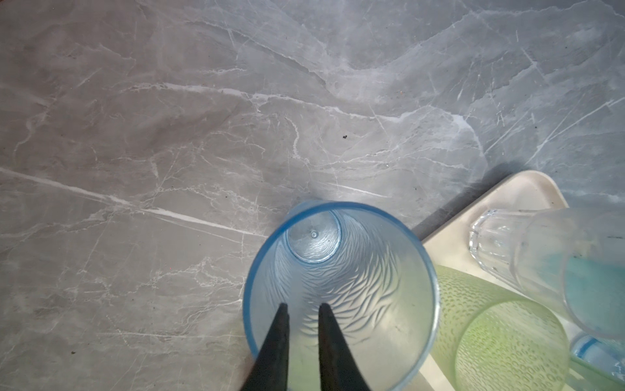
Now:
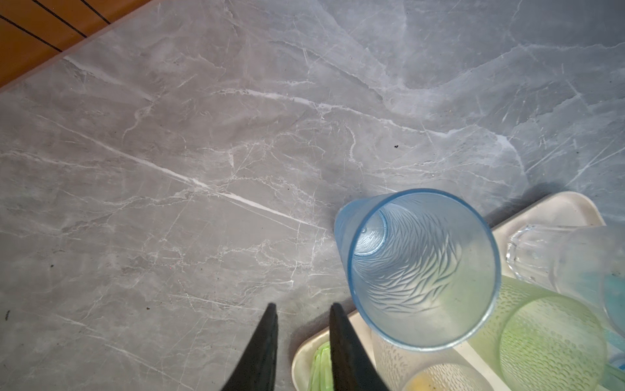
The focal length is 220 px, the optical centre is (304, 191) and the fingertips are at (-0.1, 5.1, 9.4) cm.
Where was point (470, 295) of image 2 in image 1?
[410, 323]
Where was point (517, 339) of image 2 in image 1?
[481, 337]
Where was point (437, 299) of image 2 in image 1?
[378, 325]
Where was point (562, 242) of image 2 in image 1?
[523, 227]
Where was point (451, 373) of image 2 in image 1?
out of view
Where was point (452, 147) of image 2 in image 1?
[406, 133]
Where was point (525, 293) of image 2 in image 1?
[481, 298]
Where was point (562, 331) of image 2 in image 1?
[524, 330]
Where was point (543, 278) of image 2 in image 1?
[504, 269]
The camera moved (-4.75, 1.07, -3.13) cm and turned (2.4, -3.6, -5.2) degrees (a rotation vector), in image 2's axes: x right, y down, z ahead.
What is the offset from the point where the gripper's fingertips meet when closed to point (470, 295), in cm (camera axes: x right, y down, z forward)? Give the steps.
Match in image 1: (410, 323)
Lens distortion: small
Corrected for the turn = (410, 323) rotated by (-2.4, 3.6, 5.2) degrees = (417, 351)
Parallax in y = 351 - 295 = 56 px
Pixels from centre = 351 - 191 = 160 px
Depth = (focal length * move down - pixels from centre * move ahead) / parallax = (220 * 1.07 - 160 * (-3.13)) / 56 = (235.4 - (-500.8)) / 56 = 736.2 / 56 = 13.1 cm
Right of the camera ~ 9.9 cm
Down from the camera ~ 5.8 cm
From the fingertips = (right, down, depth) - fingertips = (9.9, 5.8, 13.1) - (-0.1, 5.1, 9.4) = (10.0, 0.7, 3.7) cm
Between the fingers? no
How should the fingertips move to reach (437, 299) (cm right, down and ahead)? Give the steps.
Match in image 1: (378, 325)
Lens distortion: small
Corrected for the turn = (378, 325) rotated by (-2.4, 3.6, 5.2) degrees = (382, 348)
Parallax in x = 382 - 437 = -55 px
Pixels from centre = 382 - 304 = 78 px
Depth = (focal length * move right - pixels from centre * move ahead) / parallax = (220 * (-4.75) - 78 * (-3.13)) / (-55) = (-1045 - (-244.14)) / (-55) = -800.86 / (-55) = 14.6 cm
Right of the camera ~ 8.9 cm
Down from the camera ~ 6.7 cm
From the fingertips = (right, down, depth) - fingertips = (8.9, 6.7, 14.6) - (-0.1, 5.1, 9.4) = (9.0, 1.6, 5.2) cm
Between the fingers? no
